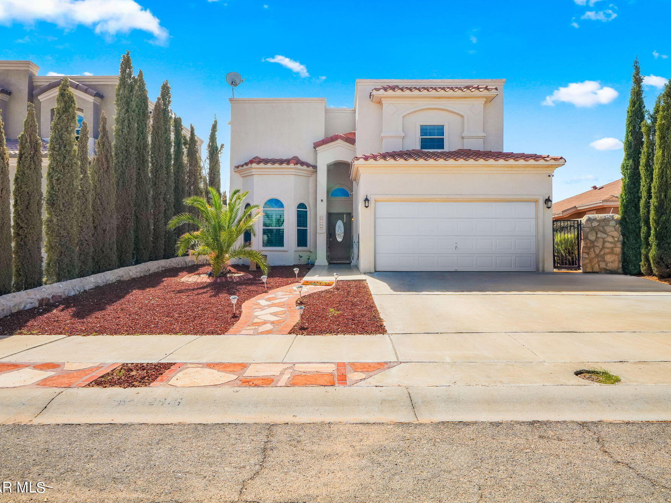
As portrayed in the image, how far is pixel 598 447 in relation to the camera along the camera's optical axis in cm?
316

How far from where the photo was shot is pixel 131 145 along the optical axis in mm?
14044

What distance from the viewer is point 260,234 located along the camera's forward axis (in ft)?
57.2

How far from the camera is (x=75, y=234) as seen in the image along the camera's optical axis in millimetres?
10855

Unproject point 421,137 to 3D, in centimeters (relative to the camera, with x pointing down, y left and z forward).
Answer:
(-462, -349, 1631)

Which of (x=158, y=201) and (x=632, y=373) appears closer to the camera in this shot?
(x=632, y=373)

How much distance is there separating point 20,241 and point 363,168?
935cm

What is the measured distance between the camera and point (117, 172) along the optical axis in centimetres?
1384

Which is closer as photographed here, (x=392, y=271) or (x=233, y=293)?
(x=233, y=293)

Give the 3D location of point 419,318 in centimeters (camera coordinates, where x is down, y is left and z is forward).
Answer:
(125, -157, 753)

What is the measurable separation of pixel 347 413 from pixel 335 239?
15.9 m

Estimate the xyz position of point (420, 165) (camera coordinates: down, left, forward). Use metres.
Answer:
(-2.82, -2.80, 13.25)

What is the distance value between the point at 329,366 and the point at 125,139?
40.8 ft

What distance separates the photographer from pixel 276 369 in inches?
194

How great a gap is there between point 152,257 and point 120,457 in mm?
14061

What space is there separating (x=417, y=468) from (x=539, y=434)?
124 centimetres

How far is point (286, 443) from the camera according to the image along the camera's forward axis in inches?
131

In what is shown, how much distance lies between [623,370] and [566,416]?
159 cm

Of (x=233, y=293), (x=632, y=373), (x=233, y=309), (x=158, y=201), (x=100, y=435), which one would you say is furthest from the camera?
(x=158, y=201)

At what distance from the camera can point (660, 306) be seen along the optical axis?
27.3 feet

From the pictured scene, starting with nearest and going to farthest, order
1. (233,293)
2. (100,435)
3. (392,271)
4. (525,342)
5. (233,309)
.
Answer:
(100,435) < (525,342) < (233,309) < (233,293) < (392,271)

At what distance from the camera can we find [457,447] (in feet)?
10.5
